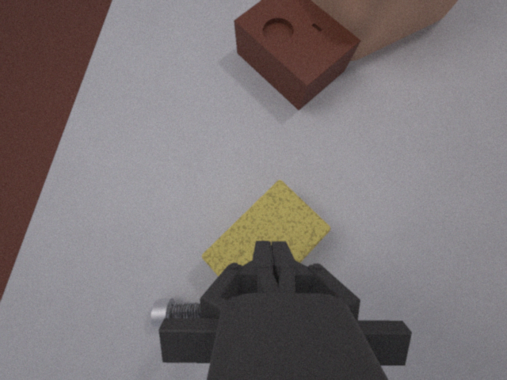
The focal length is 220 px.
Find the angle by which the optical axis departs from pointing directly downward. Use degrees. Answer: 12
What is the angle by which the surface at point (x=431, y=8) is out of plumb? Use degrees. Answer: 0
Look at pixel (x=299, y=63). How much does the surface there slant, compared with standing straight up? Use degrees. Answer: 90
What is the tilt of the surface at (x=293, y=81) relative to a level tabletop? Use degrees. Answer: 90
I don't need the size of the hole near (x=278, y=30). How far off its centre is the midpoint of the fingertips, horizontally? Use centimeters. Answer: 23
